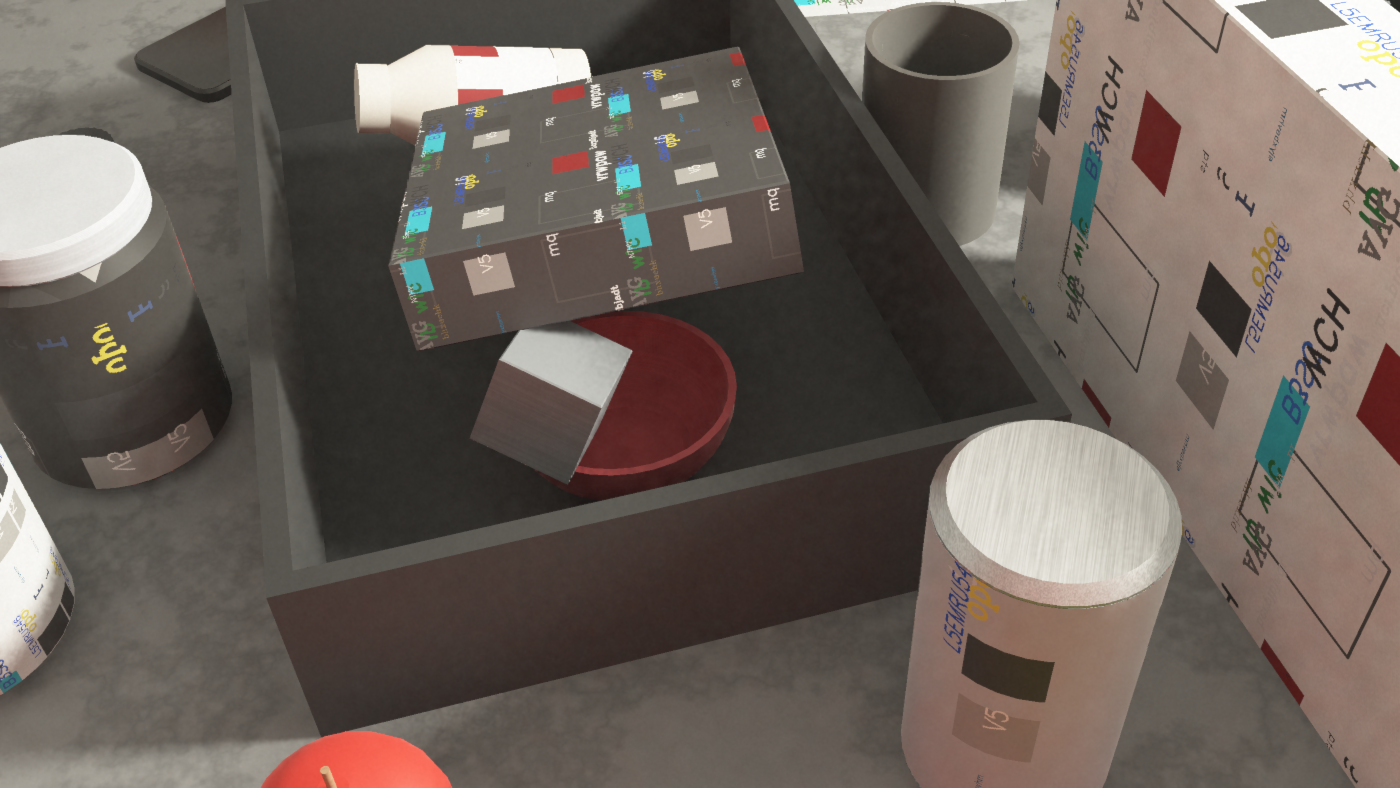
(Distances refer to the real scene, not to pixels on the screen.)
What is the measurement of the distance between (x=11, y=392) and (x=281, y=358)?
10.0cm

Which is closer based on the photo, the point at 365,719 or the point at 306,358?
the point at 365,719

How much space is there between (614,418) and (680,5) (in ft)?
0.92

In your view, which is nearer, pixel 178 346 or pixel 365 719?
pixel 365 719

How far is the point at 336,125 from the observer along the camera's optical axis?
0.73 meters

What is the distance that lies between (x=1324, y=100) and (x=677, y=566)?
0.24 metres

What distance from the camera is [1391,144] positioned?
37.3cm

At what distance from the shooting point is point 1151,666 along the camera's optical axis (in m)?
0.48

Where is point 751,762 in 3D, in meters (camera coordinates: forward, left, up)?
(0.458, -0.017, -0.120)

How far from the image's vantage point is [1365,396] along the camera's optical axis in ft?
1.31

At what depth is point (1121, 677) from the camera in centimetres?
38.5

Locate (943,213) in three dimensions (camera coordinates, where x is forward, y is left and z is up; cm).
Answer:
(63.2, -10.9, 8.1)

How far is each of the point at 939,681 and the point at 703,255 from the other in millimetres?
163

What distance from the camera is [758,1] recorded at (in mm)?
695

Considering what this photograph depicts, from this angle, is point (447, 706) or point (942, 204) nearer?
point (447, 706)

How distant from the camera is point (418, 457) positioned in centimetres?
55.7

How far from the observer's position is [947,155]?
61.1 cm
